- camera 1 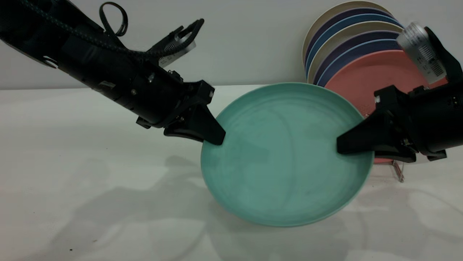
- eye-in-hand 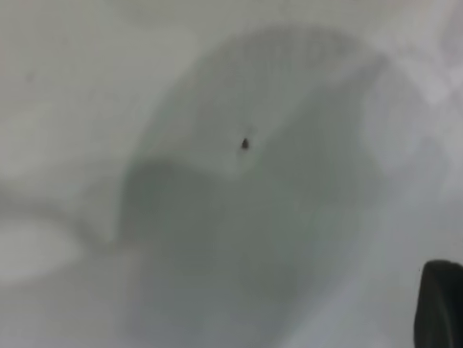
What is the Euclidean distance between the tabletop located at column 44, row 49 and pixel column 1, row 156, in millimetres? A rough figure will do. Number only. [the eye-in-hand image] 41
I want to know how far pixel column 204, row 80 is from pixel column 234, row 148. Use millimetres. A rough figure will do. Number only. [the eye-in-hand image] 31
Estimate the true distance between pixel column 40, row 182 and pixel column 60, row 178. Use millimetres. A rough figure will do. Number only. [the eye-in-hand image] 7
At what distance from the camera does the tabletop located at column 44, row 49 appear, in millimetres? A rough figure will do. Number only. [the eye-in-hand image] 207
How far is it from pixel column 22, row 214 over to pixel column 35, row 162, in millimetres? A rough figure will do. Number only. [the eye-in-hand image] 18
